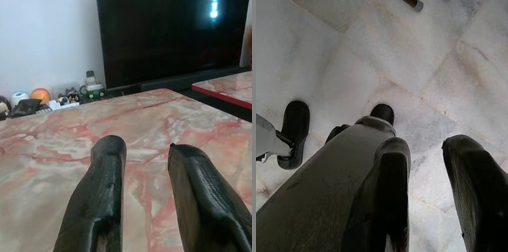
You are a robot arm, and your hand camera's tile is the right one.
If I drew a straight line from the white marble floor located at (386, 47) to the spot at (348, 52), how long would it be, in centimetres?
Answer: Best guess: 10.9cm.
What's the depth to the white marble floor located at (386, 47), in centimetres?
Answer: About 59.6cm from the camera.
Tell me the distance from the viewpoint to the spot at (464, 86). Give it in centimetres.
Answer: It's roughly 60.3cm from the lens.
